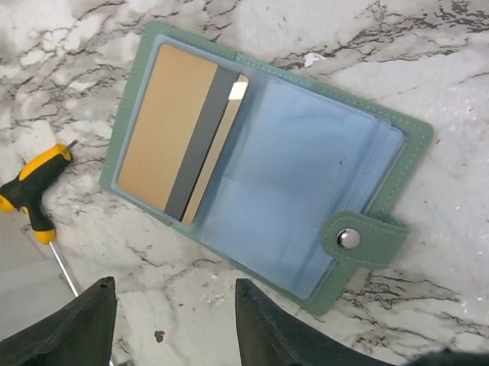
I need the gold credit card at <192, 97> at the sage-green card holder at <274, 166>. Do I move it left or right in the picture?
Right.
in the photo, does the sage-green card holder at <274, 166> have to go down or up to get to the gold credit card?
Up.
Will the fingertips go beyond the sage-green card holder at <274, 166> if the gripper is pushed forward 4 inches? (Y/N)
Y.
